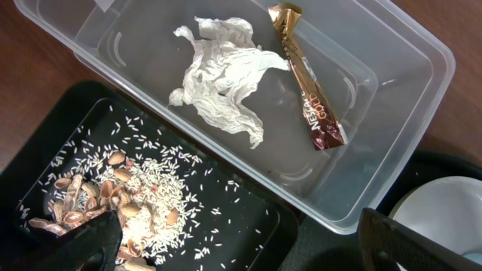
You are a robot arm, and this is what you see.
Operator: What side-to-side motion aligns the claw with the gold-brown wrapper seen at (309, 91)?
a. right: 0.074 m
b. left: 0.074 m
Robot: a. right: 0.074 m
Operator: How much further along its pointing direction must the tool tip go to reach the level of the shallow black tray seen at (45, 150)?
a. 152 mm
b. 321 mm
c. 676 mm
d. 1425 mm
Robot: a. 152 mm
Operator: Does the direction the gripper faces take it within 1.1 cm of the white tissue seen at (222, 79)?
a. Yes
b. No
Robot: b. No
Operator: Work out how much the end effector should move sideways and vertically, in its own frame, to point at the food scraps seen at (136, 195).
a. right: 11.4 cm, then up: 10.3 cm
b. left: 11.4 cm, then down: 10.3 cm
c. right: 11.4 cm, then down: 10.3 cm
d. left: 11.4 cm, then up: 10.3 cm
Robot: b. left: 11.4 cm, then down: 10.3 cm
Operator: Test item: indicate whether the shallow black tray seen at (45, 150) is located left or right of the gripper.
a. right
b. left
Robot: b. left
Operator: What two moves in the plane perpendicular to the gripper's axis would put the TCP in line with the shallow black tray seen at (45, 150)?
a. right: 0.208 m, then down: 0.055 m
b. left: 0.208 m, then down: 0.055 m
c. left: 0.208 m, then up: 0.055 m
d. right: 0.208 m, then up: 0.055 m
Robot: b. left: 0.208 m, then down: 0.055 m
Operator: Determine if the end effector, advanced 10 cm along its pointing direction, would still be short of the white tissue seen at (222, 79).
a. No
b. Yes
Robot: b. Yes
